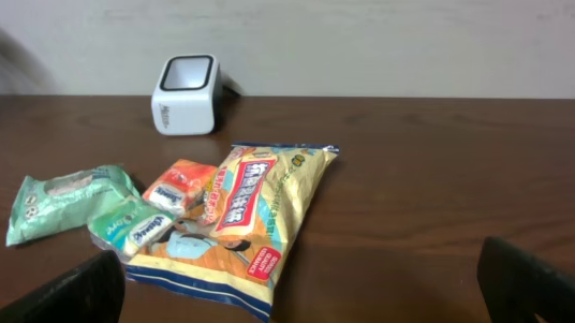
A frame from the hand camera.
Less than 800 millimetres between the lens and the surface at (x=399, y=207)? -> yes
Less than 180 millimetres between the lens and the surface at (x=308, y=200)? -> no
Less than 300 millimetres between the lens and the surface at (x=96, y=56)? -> no
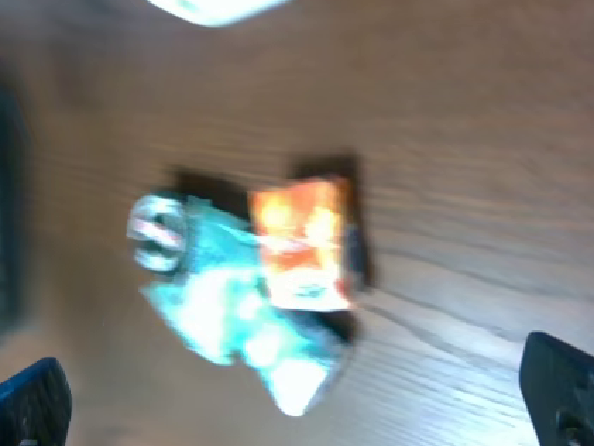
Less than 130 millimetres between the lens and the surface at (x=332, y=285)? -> no
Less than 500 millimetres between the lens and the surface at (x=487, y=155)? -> yes
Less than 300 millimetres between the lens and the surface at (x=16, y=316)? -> no
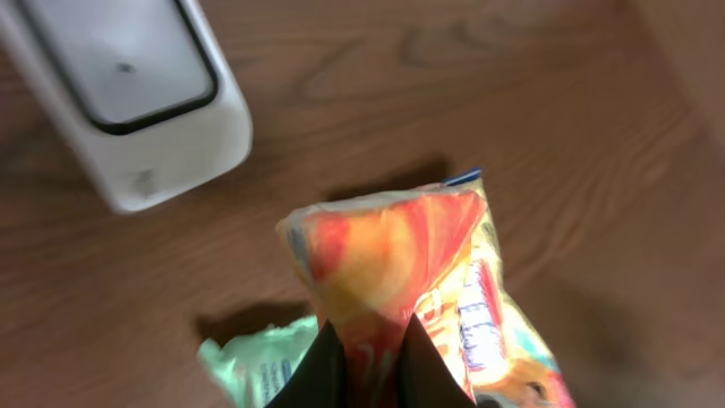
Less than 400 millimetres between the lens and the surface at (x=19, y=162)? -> yes
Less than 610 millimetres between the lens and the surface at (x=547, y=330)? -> yes
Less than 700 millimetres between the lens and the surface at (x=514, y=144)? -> yes
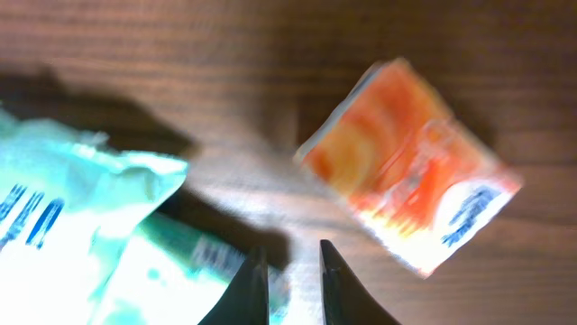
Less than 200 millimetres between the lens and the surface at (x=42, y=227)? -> yes
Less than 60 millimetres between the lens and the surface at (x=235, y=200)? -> no
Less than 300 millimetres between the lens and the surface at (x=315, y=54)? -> yes
